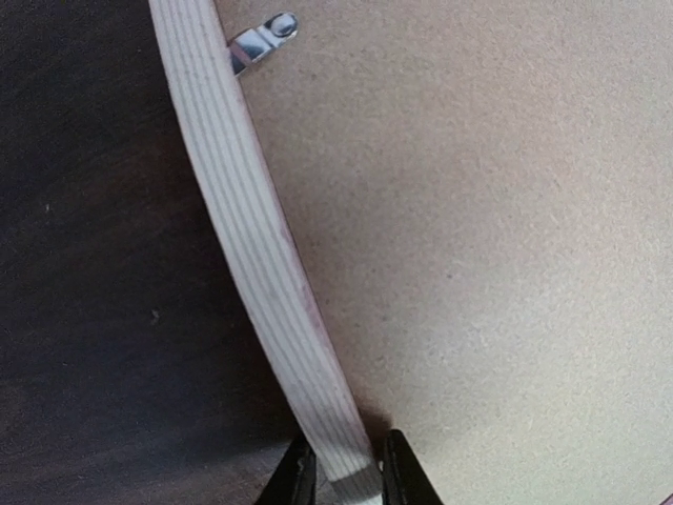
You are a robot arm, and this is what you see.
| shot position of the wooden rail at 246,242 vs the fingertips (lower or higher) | higher |
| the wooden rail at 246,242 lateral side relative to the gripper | left |
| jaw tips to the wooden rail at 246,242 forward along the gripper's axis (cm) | 1.2 |
